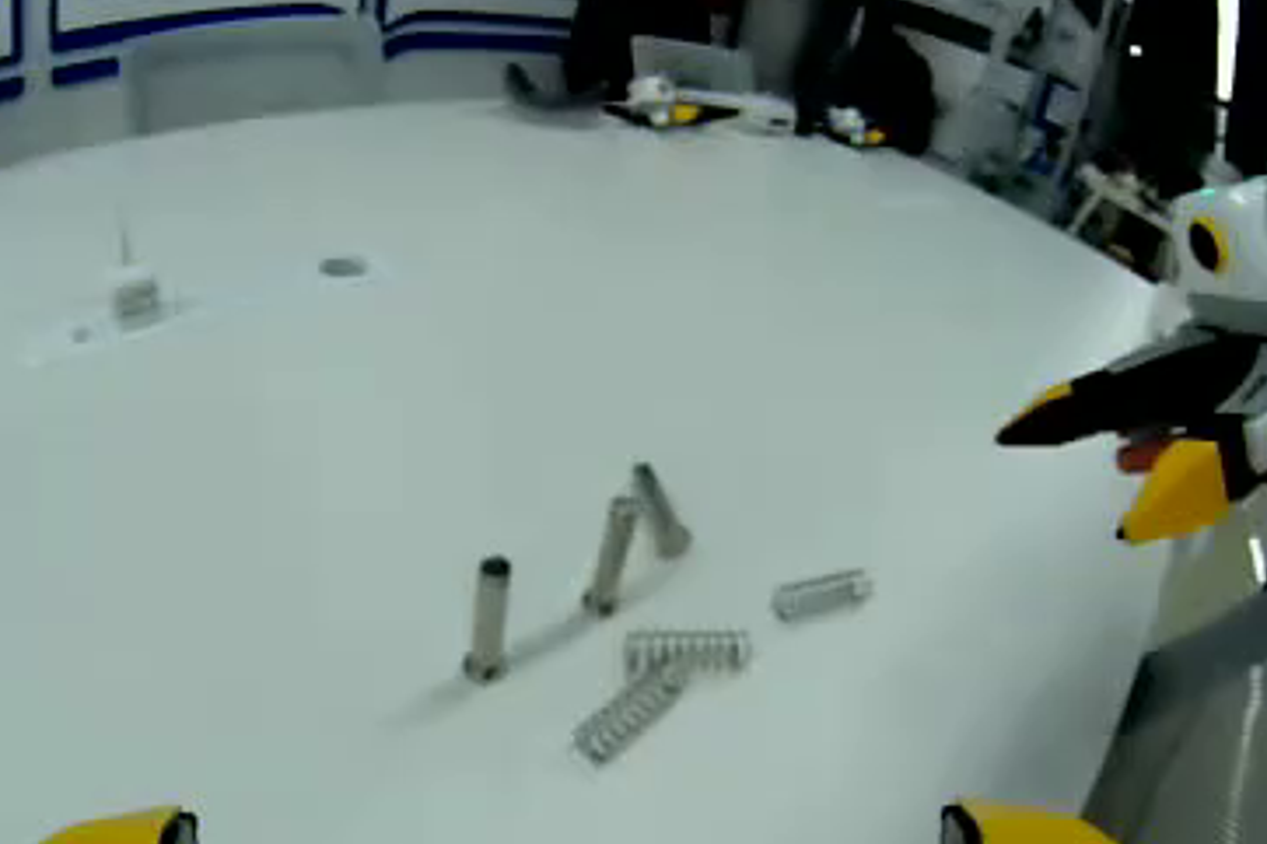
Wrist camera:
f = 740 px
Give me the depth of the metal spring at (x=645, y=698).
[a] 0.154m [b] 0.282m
[b] 0.282m
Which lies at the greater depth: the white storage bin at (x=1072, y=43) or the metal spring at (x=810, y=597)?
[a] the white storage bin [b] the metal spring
[a] the white storage bin
